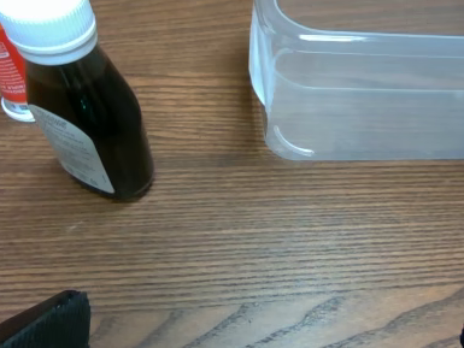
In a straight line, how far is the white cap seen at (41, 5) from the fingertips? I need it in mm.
122
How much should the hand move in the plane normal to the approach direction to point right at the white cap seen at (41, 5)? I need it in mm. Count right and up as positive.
-76, 67
